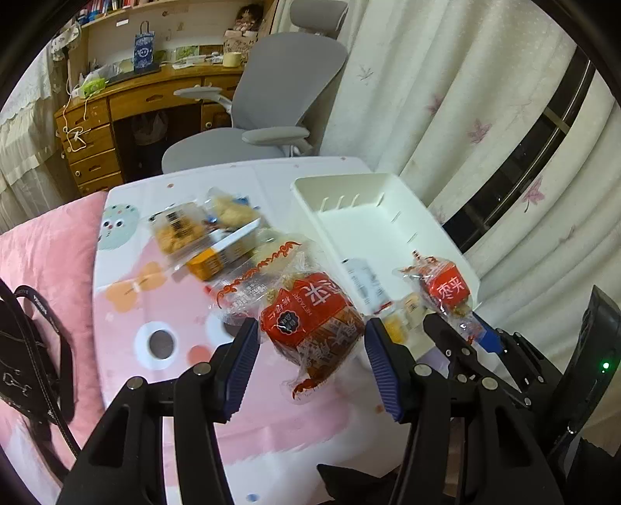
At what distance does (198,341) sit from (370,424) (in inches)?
10.27

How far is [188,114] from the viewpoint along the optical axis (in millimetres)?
1169

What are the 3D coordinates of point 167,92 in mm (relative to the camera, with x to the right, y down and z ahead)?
(-678, -816, 767)

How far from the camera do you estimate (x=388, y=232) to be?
0.482m

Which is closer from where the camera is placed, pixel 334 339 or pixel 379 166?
pixel 334 339

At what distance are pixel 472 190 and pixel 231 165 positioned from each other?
0.518m

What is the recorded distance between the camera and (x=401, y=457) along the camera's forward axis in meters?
0.244

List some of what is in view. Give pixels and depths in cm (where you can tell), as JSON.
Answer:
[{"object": "black strap", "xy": [66, 371]}, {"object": "red wrapped snack pack", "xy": [310, 326], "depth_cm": 10.4}, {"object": "bin", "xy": [372, 222], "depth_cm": 48.9}]

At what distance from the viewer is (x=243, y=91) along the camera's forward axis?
803 mm

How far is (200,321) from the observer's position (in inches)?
11.76

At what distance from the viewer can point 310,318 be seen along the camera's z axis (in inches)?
4.12

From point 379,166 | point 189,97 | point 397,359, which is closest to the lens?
point 397,359

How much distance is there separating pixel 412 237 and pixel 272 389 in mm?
386

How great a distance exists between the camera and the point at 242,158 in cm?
83.5

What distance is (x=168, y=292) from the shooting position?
0.307 m

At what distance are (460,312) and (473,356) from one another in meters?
0.045

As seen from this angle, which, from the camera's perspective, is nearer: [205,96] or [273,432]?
[273,432]

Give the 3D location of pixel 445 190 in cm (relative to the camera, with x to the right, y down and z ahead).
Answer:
(29.1, -15.6, 43.4)
